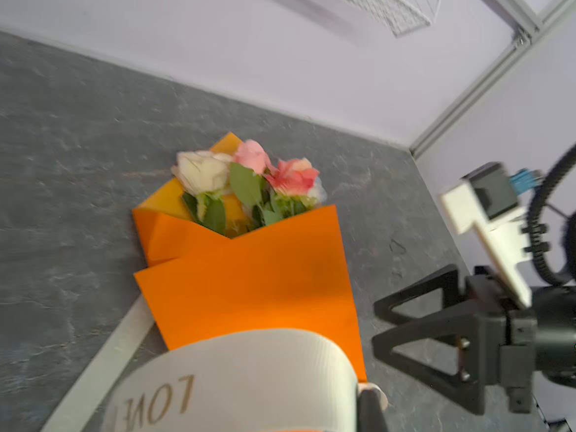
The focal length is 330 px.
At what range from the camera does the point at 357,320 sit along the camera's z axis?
461mm

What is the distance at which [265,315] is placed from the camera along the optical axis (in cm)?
39.8

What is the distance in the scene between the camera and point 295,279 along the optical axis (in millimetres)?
436

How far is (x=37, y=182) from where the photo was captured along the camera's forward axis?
402 millimetres

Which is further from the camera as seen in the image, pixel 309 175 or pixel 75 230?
pixel 309 175

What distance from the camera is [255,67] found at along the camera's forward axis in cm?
62.7

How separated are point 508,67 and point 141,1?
0.77m

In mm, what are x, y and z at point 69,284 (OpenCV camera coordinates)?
(-205, 63, 364)

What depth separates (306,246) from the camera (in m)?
0.46

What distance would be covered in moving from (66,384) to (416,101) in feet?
2.67

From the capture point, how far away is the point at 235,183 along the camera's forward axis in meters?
0.44

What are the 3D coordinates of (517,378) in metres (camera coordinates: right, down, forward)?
(0.138, 0.091, 0.176)

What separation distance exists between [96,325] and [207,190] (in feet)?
0.60

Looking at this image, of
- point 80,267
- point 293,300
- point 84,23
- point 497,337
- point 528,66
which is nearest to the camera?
point 497,337

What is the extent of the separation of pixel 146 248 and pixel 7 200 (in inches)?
5.09

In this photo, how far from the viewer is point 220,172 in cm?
45.5

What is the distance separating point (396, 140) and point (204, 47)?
1.804 feet

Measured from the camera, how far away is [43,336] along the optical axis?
33.3 centimetres

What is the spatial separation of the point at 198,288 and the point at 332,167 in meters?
0.39

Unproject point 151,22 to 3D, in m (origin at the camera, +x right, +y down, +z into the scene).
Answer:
(-0.192, -0.263, 0.537)

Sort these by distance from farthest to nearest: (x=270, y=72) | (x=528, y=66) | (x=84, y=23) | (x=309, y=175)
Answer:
(x=528, y=66), (x=270, y=72), (x=84, y=23), (x=309, y=175)

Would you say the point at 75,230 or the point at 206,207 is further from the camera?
the point at 206,207

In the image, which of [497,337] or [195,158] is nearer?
[497,337]
